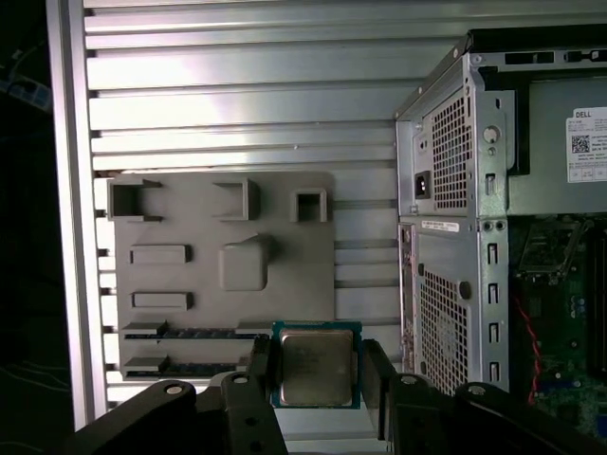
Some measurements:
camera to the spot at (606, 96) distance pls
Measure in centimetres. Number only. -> 21.4
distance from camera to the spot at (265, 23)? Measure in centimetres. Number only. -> 36.6
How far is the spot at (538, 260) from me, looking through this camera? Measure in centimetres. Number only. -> 36.0
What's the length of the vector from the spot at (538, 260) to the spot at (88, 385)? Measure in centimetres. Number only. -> 47.1
